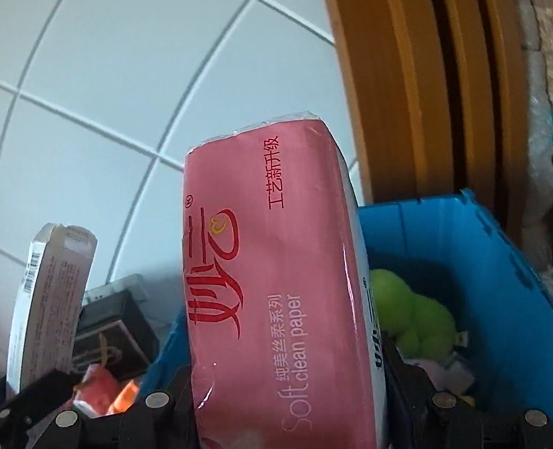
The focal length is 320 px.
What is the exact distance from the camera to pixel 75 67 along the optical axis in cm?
56.9

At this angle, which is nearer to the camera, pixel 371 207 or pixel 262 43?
pixel 371 207

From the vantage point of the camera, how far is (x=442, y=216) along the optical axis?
19.01 inches

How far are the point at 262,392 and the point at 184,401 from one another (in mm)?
24

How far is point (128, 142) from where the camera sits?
0.66 metres

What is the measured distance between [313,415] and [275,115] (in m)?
0.69

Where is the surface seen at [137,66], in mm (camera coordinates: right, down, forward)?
(-308, -350, 602)

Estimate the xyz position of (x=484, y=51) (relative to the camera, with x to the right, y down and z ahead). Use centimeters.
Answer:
(46.0, -41.2, 54.8)

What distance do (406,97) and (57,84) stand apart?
0.78 metres

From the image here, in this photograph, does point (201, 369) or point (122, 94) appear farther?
point (122, 94)

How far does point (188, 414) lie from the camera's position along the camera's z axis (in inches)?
2.99

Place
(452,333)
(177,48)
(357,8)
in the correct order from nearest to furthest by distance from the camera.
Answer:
1. (452,333)
2. (357,8)
3. (177,48)

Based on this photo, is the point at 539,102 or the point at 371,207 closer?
the point at 371,207

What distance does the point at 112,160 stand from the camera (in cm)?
66.9

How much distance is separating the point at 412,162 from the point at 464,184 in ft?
0.55

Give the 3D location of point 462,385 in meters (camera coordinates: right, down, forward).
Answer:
(0.263, 0.227, 0.364)

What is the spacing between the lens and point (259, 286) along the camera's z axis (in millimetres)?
85

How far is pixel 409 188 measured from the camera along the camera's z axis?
2.290 feet

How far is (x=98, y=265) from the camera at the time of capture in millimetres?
754

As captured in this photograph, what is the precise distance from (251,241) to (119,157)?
699 mm

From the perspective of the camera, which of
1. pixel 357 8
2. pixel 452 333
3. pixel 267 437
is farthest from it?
pixel 357 8

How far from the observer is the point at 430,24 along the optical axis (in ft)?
1.69

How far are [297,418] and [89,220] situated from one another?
0.79 meters
